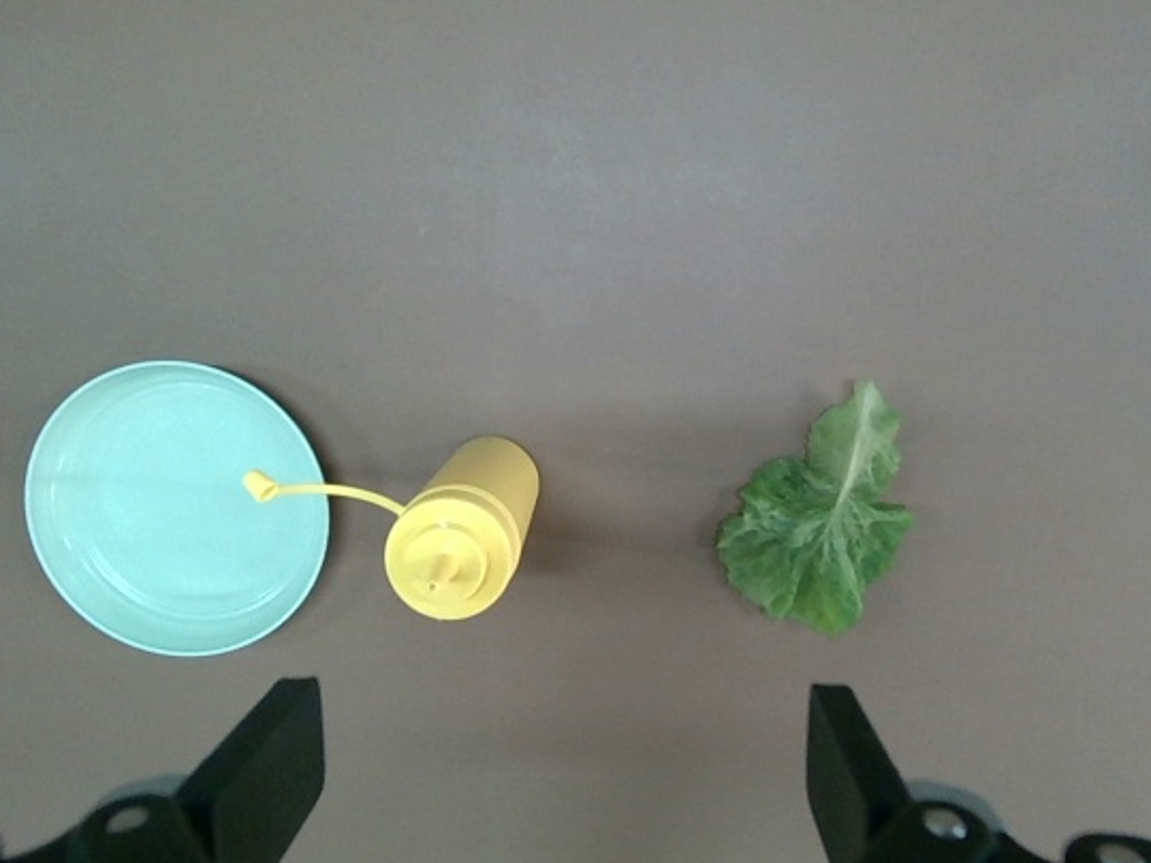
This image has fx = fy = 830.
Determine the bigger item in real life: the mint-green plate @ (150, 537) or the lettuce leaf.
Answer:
the mint-green plate
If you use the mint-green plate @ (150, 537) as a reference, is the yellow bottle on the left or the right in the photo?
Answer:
right
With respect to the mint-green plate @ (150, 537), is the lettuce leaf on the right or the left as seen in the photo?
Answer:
right
